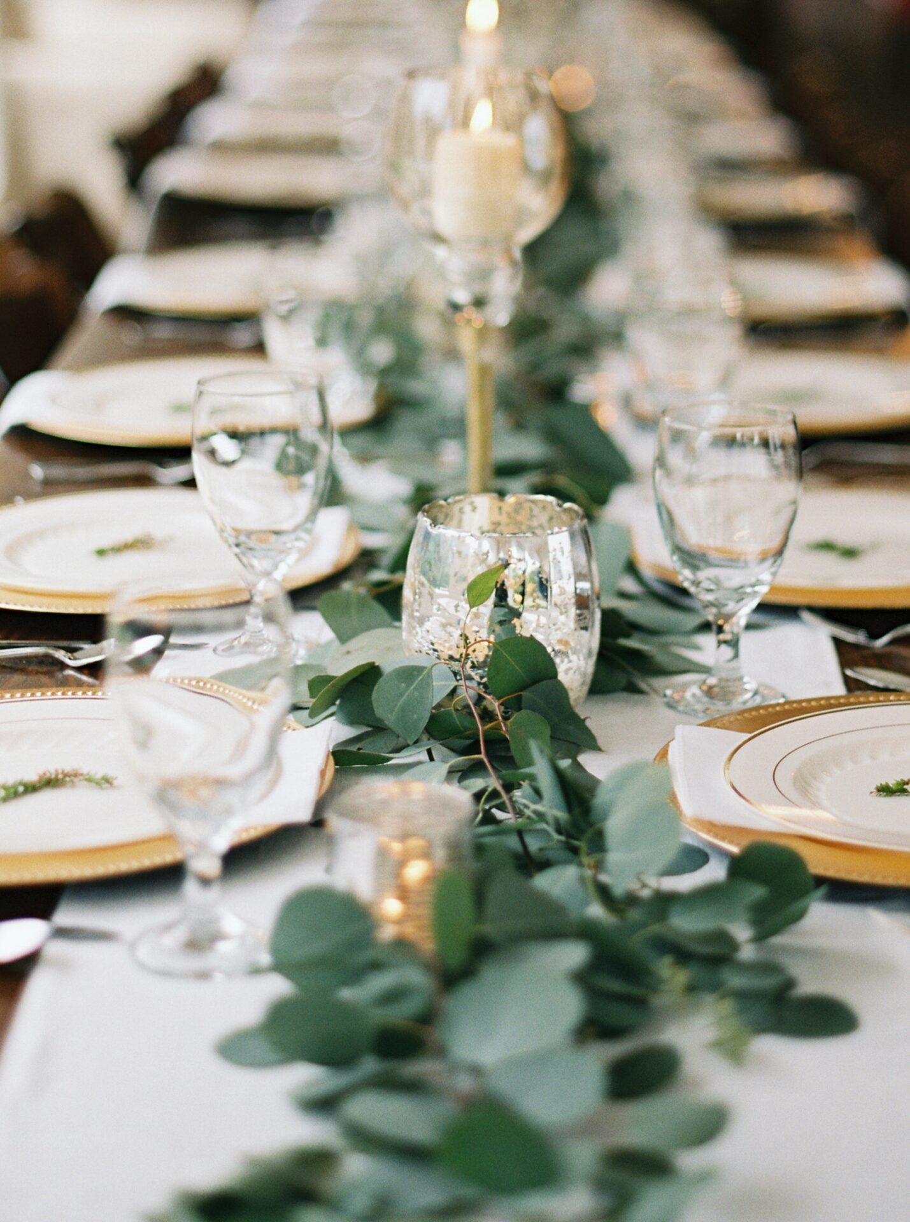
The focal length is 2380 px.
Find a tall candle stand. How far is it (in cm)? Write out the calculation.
Position in the image: (479, 204)
Endpoints: (476, 69), (483, 490)
Size in pixels = sqrt((483 - 476)^2 + (490 - 69)^2) = 421 px
True size: about 29.9 cm
Depth = focal length * true size / size in pixels = 2380 * 29.9 / 421 = 169.0 cm
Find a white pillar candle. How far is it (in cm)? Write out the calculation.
Position in the image: (477, 181)
Endpoints: (471, 241), (484, 98)
Size in pixels = sqrt((484 - 471)^2 + (241 - 98)^2) = 144 px
True size: about 9.9 cm
Depth = focal length * true size / size in pixels = 2380 * 9.9 / 144 = 163.6 cm
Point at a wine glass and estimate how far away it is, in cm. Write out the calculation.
Position in the image: (200, 753)
Endpoints: (193, 610), (204, 977)
Size in pixels = sqrt((204 - 193)^2 + (977 - 610)^2) = 367 px
True size: about 17.4 cm
Depth = focal length * true size / size in pixels = 2380 * 17.4 / 367 = 112.8 cm
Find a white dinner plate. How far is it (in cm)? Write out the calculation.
Position in the image: (214, 279)
Endpoints: (92, 286), (351, 269)
Size in pixels = sqrt((351 - 92)^2 + (286 - 269)^2) = 260 px
True size: about 27.7 cm
Depth = focal length * true size / size in pixels = 2380 * 27.7 / 260 = 253.6 cm
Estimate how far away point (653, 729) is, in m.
1.364
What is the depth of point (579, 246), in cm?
233.5
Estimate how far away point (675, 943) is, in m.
1.104
